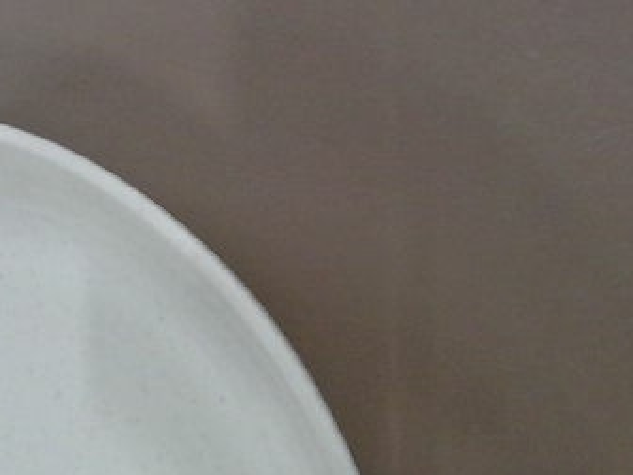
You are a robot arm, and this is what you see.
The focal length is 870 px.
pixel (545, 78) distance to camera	15.8 cm.
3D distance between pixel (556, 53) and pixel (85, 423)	12.1 cm.
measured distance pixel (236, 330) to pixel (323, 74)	5.4 cm.
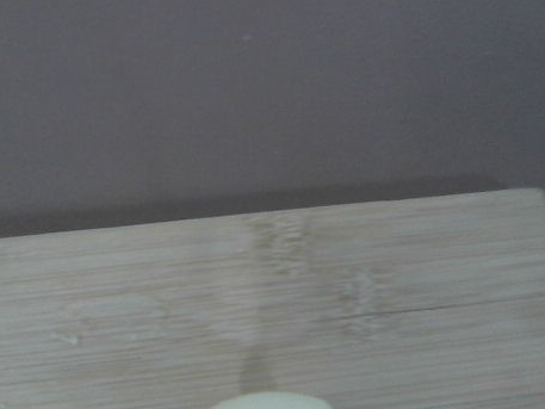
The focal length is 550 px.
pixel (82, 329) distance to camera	16.1 cm.
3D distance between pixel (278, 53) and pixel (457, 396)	12.5 cm.
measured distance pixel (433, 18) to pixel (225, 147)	8.5 cm.
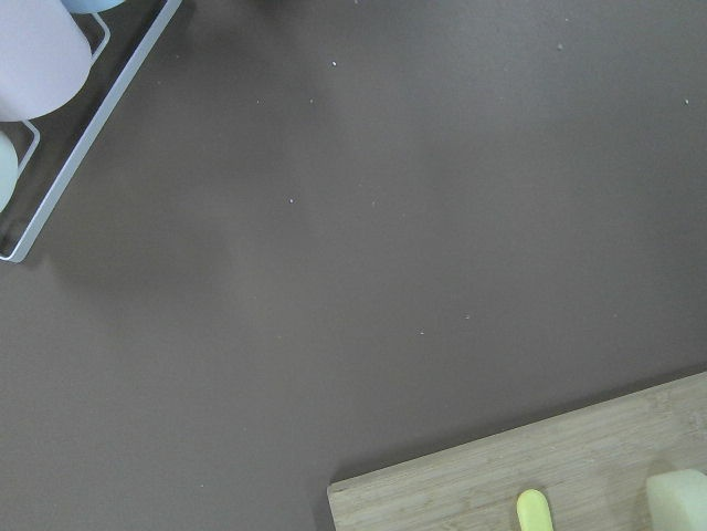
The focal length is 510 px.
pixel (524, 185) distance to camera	39.3 cm.
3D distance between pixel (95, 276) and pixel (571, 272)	34.3 cm.
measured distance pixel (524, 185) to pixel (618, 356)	14.6 cm.
